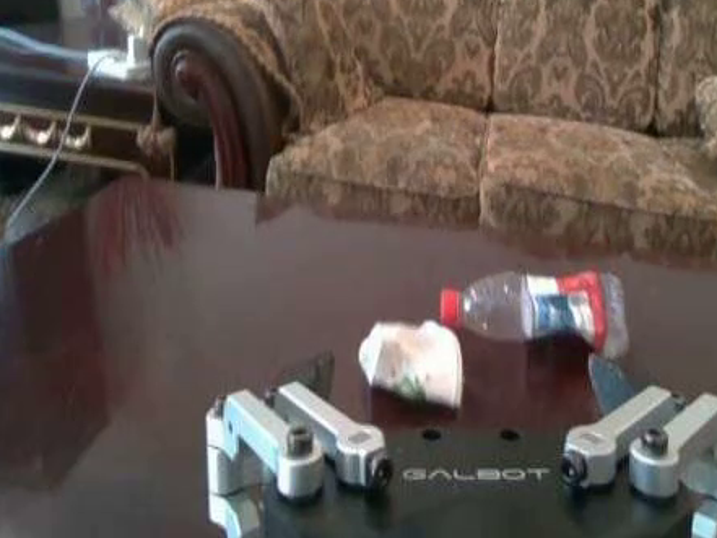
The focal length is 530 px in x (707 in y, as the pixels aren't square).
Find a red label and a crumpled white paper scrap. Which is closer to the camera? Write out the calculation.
Red label: at (595, 303), depth: about 63.3 cm
Crumpled white paper scrap: at (412, 363), depth: about 53.6 cm
Compare the depths: 53.6 < 63.3
Answer: crumpled white paper scrap
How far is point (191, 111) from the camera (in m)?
1.400
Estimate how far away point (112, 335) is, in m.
0.605
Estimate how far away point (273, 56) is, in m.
1.435
